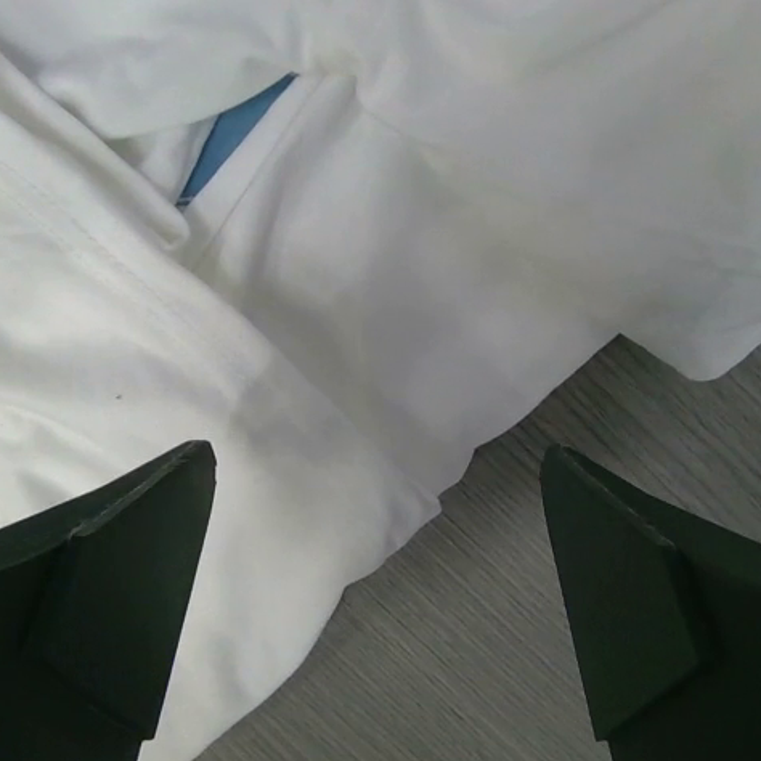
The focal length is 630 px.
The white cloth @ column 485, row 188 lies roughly 70mm from the fingertips.
